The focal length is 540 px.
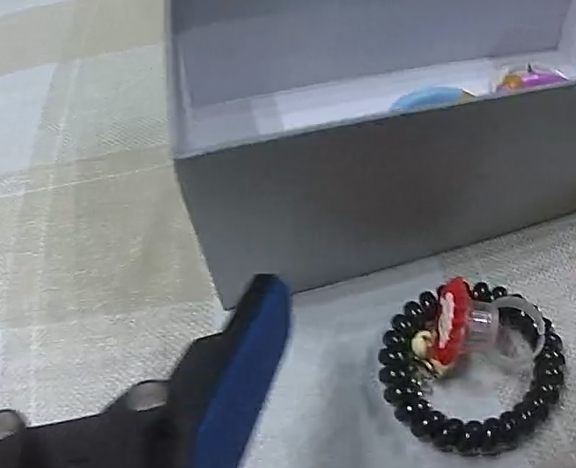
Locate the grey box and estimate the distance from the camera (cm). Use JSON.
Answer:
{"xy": [435, 188], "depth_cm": 14.2}

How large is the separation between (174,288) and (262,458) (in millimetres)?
60

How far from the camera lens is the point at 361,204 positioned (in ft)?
0.46

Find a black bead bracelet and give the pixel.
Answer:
(475, 432)

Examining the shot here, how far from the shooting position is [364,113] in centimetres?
21.4

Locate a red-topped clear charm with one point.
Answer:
[461, 320]

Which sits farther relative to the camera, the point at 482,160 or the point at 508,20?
the point at 508,20

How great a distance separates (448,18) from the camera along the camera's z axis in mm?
209

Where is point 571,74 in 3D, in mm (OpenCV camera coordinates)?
(132, -74, 222)

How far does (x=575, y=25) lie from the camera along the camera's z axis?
0.21 meters

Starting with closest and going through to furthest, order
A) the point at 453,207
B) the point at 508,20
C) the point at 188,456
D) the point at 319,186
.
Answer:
the point at 188,456, the point at 319,186, the point at 453,207, the point at 508,20

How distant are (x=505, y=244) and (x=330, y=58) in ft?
0.34

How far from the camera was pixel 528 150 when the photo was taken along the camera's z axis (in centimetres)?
14.0

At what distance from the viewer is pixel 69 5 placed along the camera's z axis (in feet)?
0.96

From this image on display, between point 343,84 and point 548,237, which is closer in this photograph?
point 548,237

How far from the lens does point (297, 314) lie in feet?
0.53

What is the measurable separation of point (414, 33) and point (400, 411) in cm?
15.4

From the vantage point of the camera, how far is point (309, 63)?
0.703ft

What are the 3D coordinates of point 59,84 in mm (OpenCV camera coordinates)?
(-115, -67, 243)

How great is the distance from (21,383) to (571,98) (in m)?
0.18
